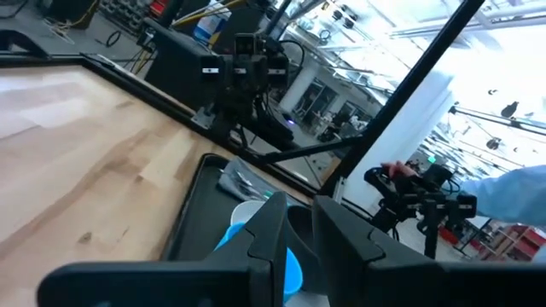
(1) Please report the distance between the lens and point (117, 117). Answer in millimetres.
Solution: approximately 438 mm
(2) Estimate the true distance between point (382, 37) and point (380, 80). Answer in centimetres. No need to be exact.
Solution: approximately 67 cm
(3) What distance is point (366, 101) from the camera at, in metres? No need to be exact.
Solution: approximately 4.53 m
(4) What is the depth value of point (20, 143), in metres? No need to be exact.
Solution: approximately 0.28 m
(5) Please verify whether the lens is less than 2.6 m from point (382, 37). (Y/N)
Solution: N
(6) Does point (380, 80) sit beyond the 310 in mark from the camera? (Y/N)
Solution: N
